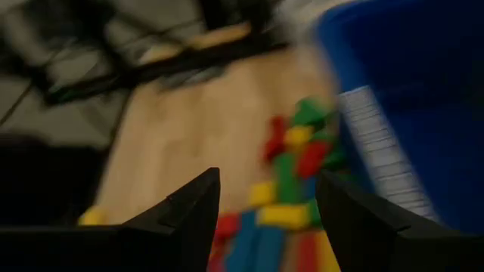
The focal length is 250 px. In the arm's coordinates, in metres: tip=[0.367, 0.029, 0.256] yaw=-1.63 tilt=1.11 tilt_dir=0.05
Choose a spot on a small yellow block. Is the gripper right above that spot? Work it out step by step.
Small yellow block: at (286, 216)
Where the gripper would land: below the image
Offset right in the image ≈ -0.004 m
Offset up in the image ≈ 0.084 m
Image right, in the arm's axes = (cos(yaw), sin(yaw)) = (cos(-1.63), sin(-1.63)) = (-0.059, -0.998)
Image up, in the arm's axes = (-sin(yaw), cos(yaw)) = (0.998, -0.059)
Move = offset right × image right + offset up × image up = -0.004 × (-0.059, -0.998) + 0.084 × (0.998, -0.059) = (0.084, -0.001) m
Goal = tip + move = (0.367, 0.029) + (0.084, -0.001) = (0.451, 0.028) m
Length of the move = √(0.084² + (-0.001)²) = 0.084 m
Lined up (within 0.02 m)? 0.084 ≥ 0.02, so no
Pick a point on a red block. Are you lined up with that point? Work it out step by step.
Red block: at (308, 248)
Where the gripper would land: below the image
Offset right in the image ≈ 0.017 m
Offset up in the image ≈ 0.044 m
Image right, in the arm's axes = (cos(yaw), sin(yaw)) = (cos(-1.63), sin(-1.63)) = (-0.059, -0.998)
Image up, in the arm's axes = (-sin(yaw), cos(yaw)) = (0.998, -0.059)
Move = offset right × image right + offset up × image up = 0.017 × (-0.059, -0.998) + 0.044 × (0.998, -0.059) = (0.043, -0.020) m
Goal = tip + move = (0.367, 0.029) + (0.043, -0.020) = (0.410, 0.009) m
Length of the move = √(0.043² + (-0.020)²) = 0.047 m
Lined up (within 0.02 m)? 0.047 ≥ 0.02, so no
